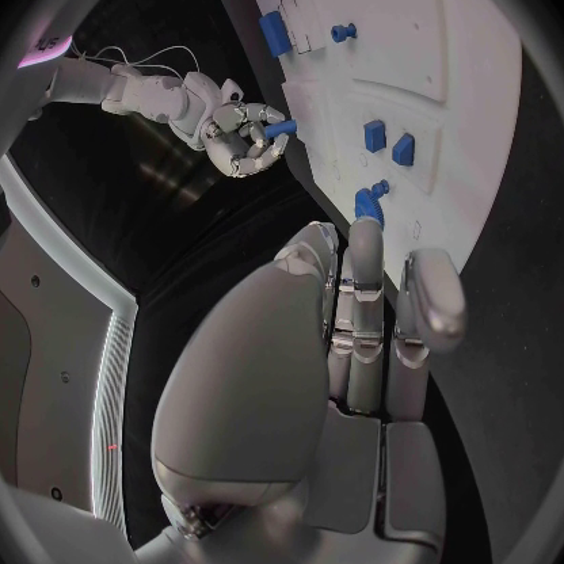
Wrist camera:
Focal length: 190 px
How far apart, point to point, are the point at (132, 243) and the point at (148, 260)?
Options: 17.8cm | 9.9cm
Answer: 17.8cm
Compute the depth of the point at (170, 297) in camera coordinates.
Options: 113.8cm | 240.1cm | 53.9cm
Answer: 113.8cm
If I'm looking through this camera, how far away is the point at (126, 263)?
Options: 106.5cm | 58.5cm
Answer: 106.5cm
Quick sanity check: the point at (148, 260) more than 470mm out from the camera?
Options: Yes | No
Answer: Yes
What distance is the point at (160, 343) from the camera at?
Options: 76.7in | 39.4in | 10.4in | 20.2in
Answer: 39.4in
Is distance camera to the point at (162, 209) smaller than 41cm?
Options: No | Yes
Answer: No
